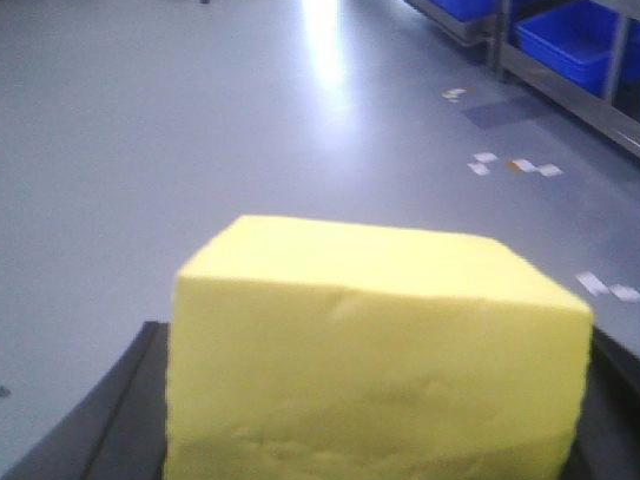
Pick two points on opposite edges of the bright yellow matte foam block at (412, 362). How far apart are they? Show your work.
Actual size ≈ 5.8 cm
Edge pixels: (170, 358), (586, 365)
Size in the image = √((586 - 170)² + (365 - 358)²) = 416 px
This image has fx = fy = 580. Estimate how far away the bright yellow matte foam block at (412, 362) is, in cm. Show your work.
Distance from the camera = focal length × actual size / size in the image = 580 × 5.8 / 416 = 8.1 cm
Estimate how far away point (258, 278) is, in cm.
7.9
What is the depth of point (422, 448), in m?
0.084
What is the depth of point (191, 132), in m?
2.283
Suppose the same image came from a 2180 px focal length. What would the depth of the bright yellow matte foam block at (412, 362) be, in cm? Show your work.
Distance from the camera = focal length × actual size / size in the image = 2180 × 5.8 / 416 = 30.4 cm
